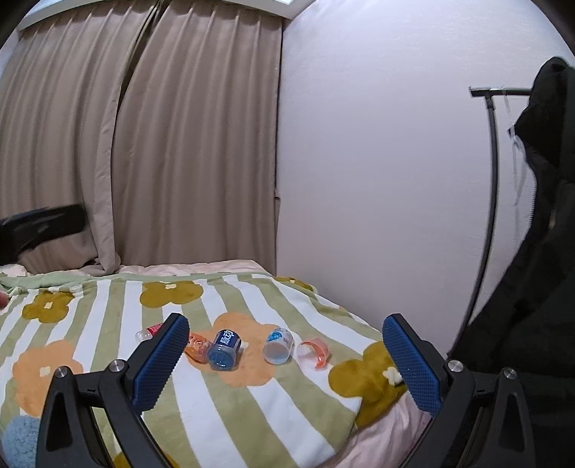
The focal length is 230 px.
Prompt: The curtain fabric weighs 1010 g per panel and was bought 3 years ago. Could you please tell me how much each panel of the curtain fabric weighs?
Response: 1010 g

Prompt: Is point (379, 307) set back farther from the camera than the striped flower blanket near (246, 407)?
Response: Yes.

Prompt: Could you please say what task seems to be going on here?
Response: Possibly picking up or sorting small cup-like objects.

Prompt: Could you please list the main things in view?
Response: There are several small cup-like objects on a striped cloth, long curtains, a pale wall, a black stand with dark fabric, and dark gripper fingers.

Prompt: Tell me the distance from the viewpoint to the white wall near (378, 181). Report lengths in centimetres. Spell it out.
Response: Seventy-three centimetres.

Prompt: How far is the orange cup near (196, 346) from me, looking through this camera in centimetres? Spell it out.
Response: Forty-three centimetres.

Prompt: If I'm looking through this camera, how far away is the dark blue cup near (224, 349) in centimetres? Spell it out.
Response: Forty-two centimetres.

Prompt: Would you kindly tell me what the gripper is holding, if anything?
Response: Nothing, it is empty.

